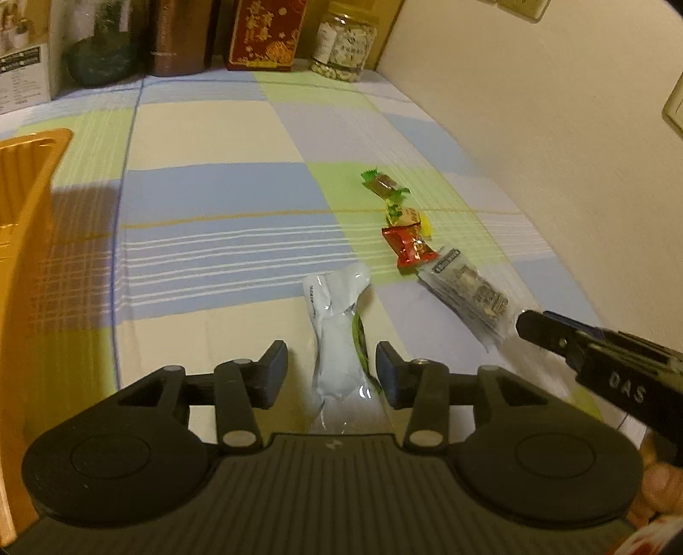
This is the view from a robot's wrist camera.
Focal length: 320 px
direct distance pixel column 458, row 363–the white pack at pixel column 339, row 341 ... 0.096 m
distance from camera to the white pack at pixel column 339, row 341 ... 0.169 m
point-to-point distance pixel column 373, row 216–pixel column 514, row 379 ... 0.212 m
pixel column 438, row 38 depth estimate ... 0.438 m
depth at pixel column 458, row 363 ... 0.205 m
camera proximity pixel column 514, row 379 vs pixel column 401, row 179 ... pixel column 514, row 379
